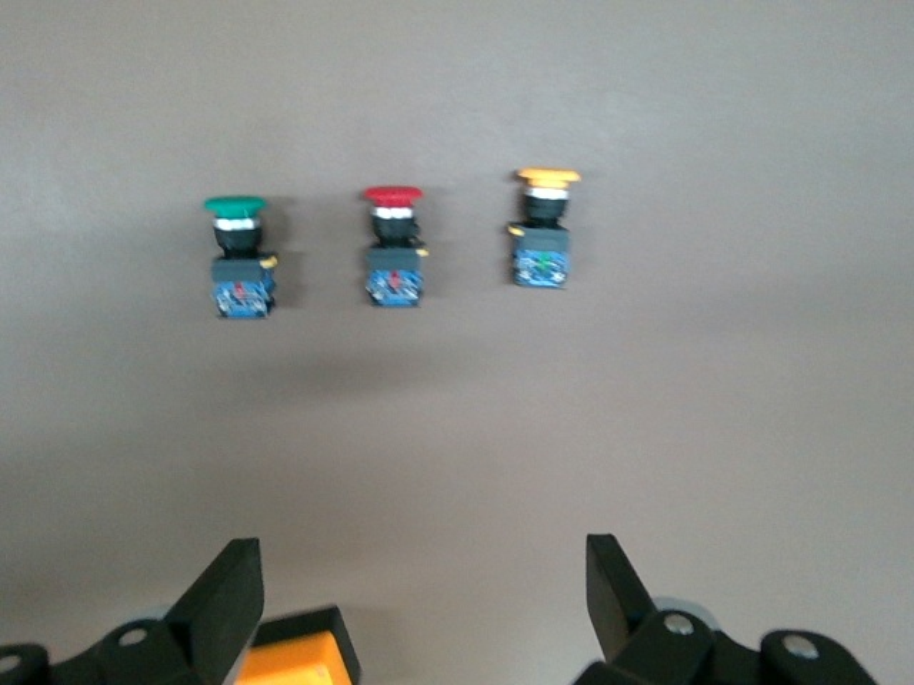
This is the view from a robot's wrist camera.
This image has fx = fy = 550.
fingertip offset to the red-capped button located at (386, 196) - Left: 34 mm, up: 131 mm, forward: 197 mm.
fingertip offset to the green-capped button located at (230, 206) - Left: 131 mm, up: 125 mm, forward: 196 mm.
